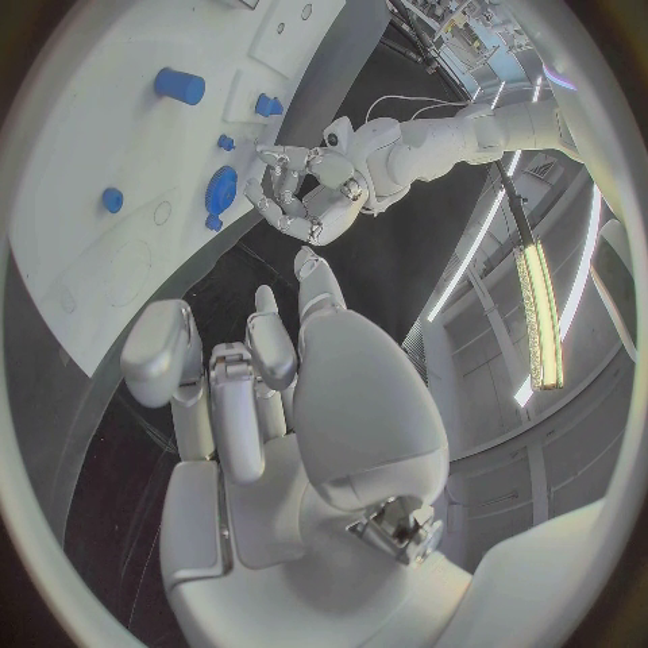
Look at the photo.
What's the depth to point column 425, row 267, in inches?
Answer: 39
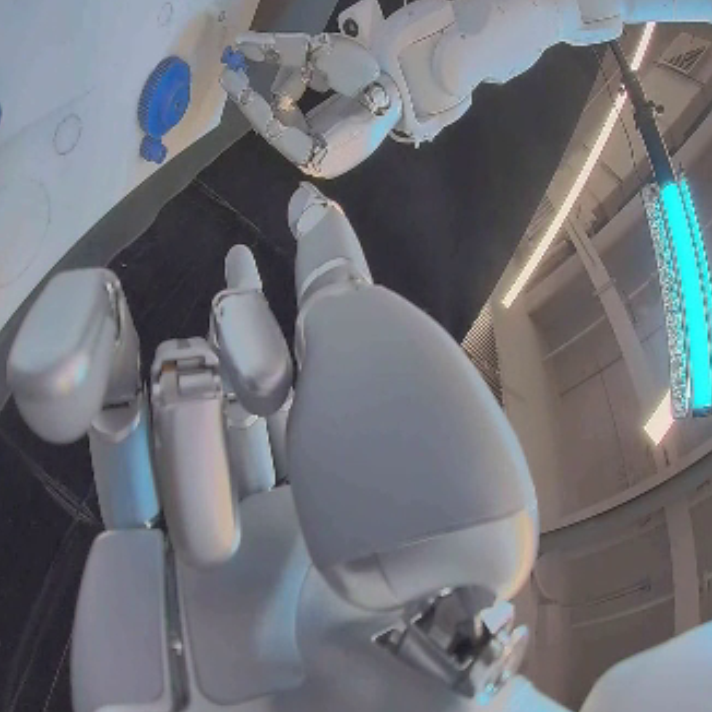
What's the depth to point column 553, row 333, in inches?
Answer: 97
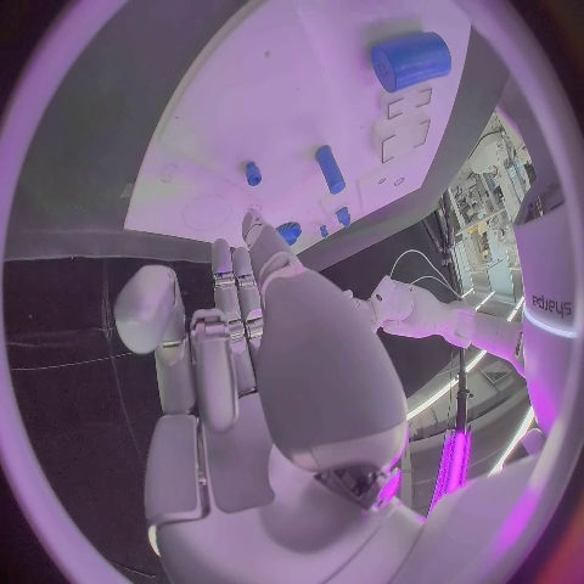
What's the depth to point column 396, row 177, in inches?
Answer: 9
